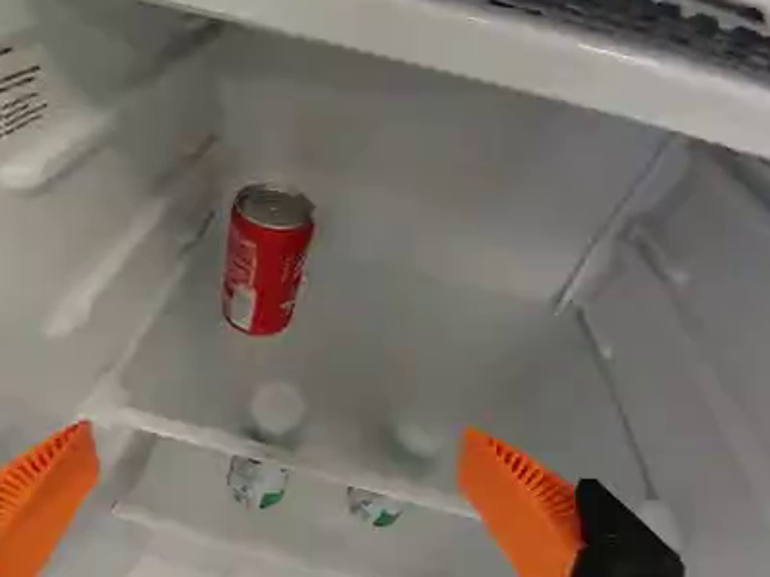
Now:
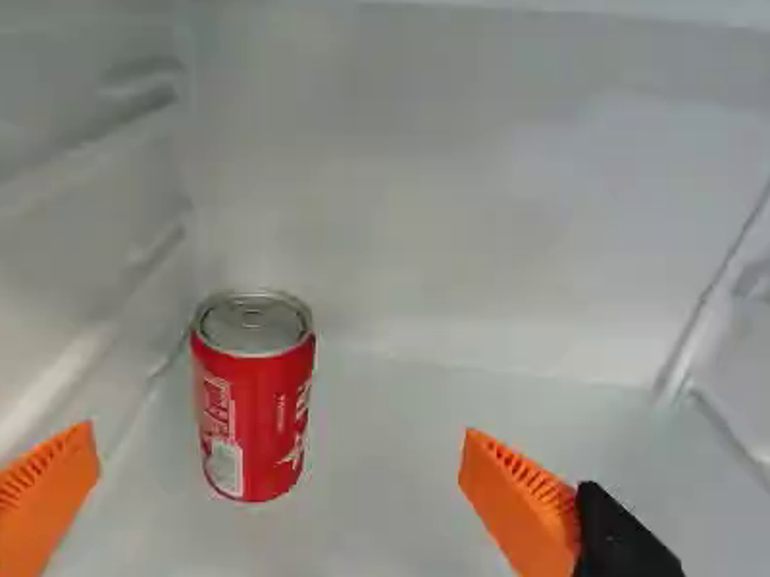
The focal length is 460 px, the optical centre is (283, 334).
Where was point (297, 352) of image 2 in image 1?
[302, 230]
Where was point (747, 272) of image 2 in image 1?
[629, 222]
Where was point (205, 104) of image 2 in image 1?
[247, 31]
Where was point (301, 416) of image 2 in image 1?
[297, 276]
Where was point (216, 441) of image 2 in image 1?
[237, 286]
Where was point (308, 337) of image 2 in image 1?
[310, 222]
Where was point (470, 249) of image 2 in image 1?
[436, 179]
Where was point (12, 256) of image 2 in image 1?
[129, 140]
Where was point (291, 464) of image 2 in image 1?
[285, 311]
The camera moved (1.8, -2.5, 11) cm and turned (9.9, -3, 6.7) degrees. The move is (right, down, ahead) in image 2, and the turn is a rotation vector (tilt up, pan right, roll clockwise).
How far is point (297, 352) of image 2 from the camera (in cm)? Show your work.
In image 1: (302, 230)
Lens distortion: small
Corrected for the turn = (302, 230) rotated by (-9.9, 3, -6.7) degrees = (318, 308)
Shift in y = 308 - 352 = -44 px
Pixels from centre = 308 - 334 = -26 px
Depth = (focal length * move down - pixels from centre * move ahead) / shift = (460 * (-2.5) - (-26) * 11) / (-44) = (-1150 - (-286)) / (-44) = -864 / (-44) = 19.6 cm
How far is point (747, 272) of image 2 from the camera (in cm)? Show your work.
In image 1: (629, 222)
Lens distortion: too large to triangulate
Depth by eye ~ 28.7 cm
